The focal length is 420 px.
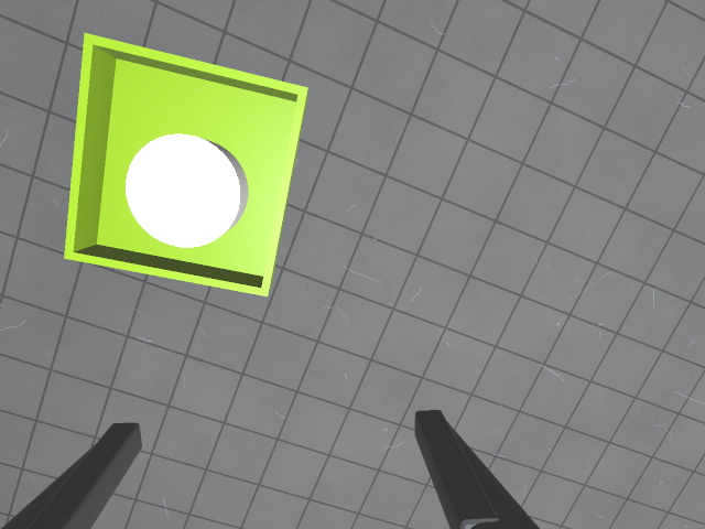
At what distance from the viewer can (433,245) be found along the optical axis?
9.26 inches

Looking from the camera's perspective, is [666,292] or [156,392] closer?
[156,392]

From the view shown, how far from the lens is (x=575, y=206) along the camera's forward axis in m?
0.239

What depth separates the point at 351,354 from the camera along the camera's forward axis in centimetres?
24.4

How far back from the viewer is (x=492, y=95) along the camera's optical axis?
22.1 centimetres

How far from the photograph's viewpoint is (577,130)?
230 mm

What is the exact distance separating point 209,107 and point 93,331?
13.7 cm

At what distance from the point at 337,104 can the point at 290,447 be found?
0.199 metres

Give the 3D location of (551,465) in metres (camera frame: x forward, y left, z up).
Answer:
(0.275, -0.127, -0.130)

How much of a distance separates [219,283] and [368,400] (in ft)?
0.377

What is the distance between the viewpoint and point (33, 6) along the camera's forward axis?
0.189 m

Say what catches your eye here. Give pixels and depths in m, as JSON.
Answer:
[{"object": "cylinder", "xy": [186, 190], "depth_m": 0.186}, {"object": "tray", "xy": [180, 103], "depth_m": 0.203}]

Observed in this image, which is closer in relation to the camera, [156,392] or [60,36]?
[60,36]

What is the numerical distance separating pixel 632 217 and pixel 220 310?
0.238 meters

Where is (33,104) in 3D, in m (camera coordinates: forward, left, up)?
(0.198, 0.156, 0.078)

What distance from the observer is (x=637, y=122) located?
9.18 inches

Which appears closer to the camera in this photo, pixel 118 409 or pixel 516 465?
pixel 118 409

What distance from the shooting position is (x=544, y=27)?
0.217 m
